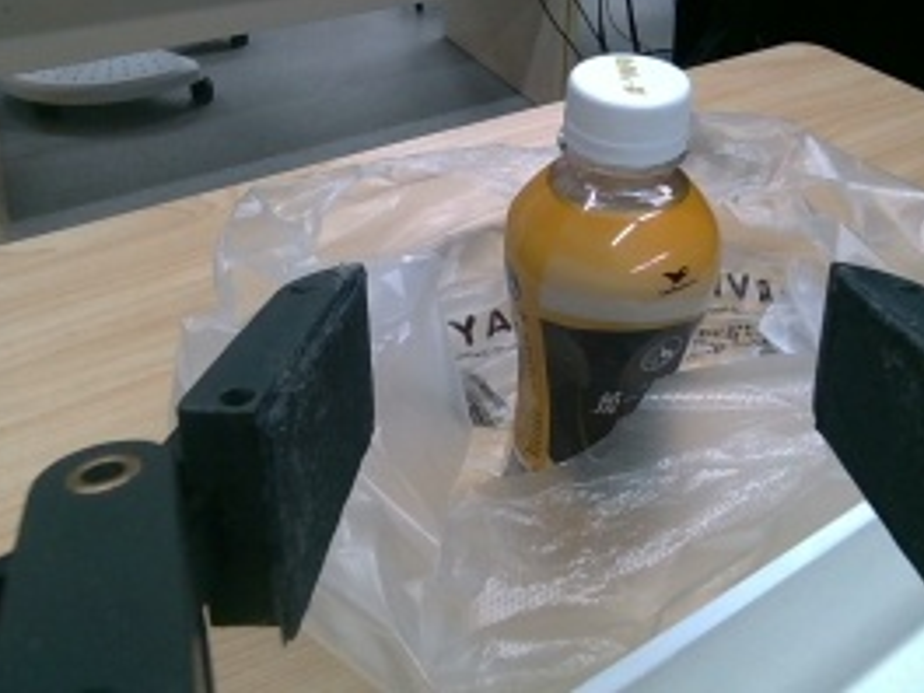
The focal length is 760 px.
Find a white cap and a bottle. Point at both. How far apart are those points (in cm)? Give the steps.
White cap: at (628, 103), depth: about 17.0 cm
Bottle: at (614, 229), depth: about 18.4 cm
Difference in the image plane: about 2.7 cm
Depth difference = 18.4 - 17.0 = 1.4 cm
Total distance = sqrt(difference in the image plane^2 + depth difference^2) = sqrt(2.7^2 + 1.4^2) = 3.0 cm
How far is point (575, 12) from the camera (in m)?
1.671
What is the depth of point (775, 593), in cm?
17.5
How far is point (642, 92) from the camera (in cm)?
17.3
